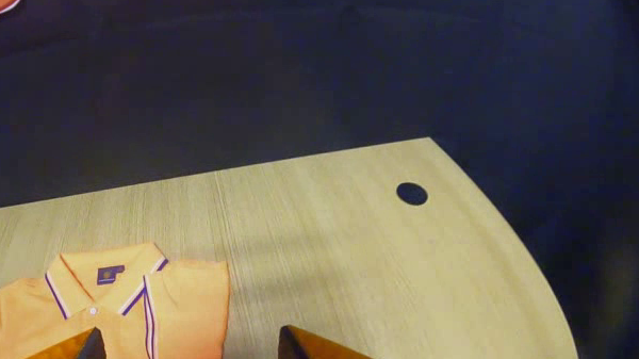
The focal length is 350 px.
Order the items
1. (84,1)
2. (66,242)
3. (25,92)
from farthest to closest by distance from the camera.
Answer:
(66,242)
(25,92)
(84,1)

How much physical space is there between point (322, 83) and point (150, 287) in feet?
1.27

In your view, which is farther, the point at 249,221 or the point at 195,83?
the point at 249,221

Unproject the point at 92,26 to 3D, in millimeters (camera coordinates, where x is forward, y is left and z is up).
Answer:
(288, 234, 207)

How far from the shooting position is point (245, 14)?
358mm

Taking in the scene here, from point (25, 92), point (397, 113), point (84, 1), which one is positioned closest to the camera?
point (84, 1)

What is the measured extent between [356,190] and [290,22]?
0.29m

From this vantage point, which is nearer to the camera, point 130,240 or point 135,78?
point 135,78

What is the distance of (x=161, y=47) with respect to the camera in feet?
1.14

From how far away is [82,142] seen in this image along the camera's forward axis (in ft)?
1.31

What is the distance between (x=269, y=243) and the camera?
444 millimetres

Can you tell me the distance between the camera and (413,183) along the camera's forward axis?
0.57 m

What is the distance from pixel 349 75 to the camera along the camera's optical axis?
48.4 centimetres

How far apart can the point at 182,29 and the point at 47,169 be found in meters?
0.33

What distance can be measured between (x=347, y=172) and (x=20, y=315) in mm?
550

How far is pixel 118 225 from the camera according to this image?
428 millimetres

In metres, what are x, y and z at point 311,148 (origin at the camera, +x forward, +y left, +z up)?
(0.582, 0.012, 0.059)

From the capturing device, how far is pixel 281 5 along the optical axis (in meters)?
0.37

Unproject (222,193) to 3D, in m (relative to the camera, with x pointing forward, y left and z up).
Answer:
(0.508, 0.149, -0.024)

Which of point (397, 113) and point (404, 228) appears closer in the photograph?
point (404, 228)

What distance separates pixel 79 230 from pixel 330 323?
385 mm

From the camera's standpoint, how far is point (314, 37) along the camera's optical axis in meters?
0.42

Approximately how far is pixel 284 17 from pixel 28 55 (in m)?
0.32
